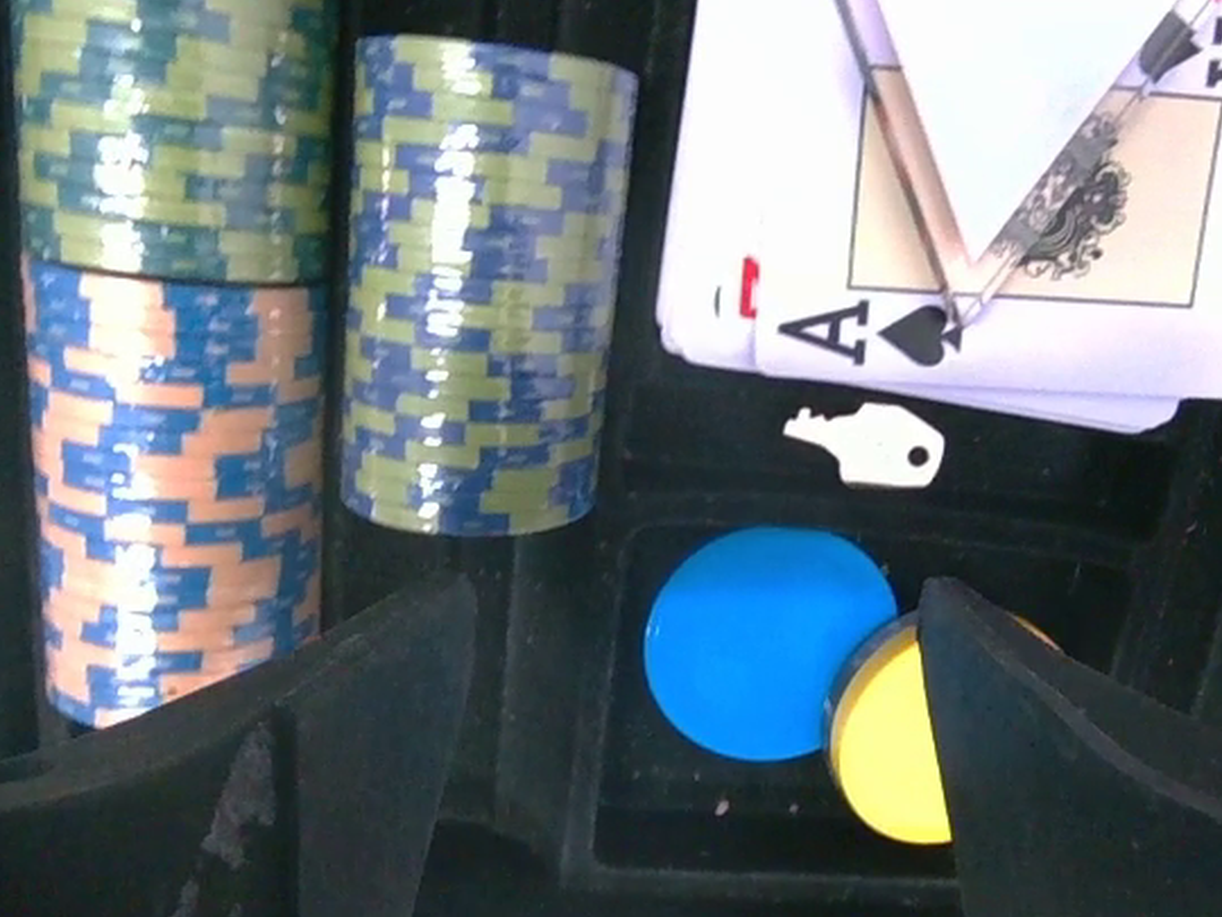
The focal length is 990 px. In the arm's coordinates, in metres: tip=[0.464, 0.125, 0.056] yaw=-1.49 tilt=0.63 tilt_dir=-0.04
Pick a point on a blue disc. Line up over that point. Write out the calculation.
Blue disc: at (772, 601)
Spot straight below the gripper: (681, 531)
Error right in the image ≈ 0.017 m
Error up in the image ≈ -0.014 m
Image right, in the arm's axes = (cos(yaw), sin(yaw)) = (cos(-1.49), sin(-1.49)) = (0.081, -0.997)
Image up, in the arm's axes = (-sin(yaw), cos(yaw)) = (0.997, 0.081)
Move = error right × image right + error up × image up = 0.017 × (0.081, -0.997) + (-0.014) × (0.997, 0.081) = (-0.013, -0.018) m
Goal = tip + move = (0.464, 0.125) + (-0.013, -0.018) = (0.451, 0.107) m
Length of the move = √((-0.013)² + (-0.018)²) = 0.022 m
Lined up already (within 0.02 m)? 0.022 ≥ 0.02, so no
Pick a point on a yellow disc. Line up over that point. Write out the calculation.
Yellow disc: at (881, 743)
Spot straight below the gripper: (681, 531)
Error right in the image ≈ 0.037 m
Error up in the image ≈ -0.040 m
Image right, in the arm's axes = (cos(yaw), sin(yaw)) = (cos(-1.49), sin(-1.49)) = (0.081, -0.997)
Image up, in the arm's axes = (-sin(yaw), cos(yaw)) = (0.997, 0.081)
Move = error right × image right + error up × image up = 0.037 × (0.081, -0.997) + (-0.040) × (0.997, 0.081) = (-0.037, -0.040) m
Goal = tip + move = (0.464, 0.125) + (-0.037, -0.040) = (0.427, 0.085) m
Length of the move = √((-0.037)² + (-0.040)²) = 0.054 m
Lined up already (within 0.02 m)? 0.054 ≥ 0.02, so no
